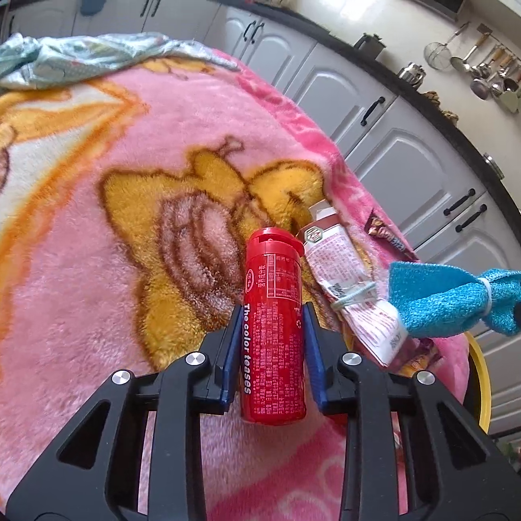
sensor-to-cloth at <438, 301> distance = 151 mm
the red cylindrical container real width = 24 mm
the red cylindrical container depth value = 94 mm
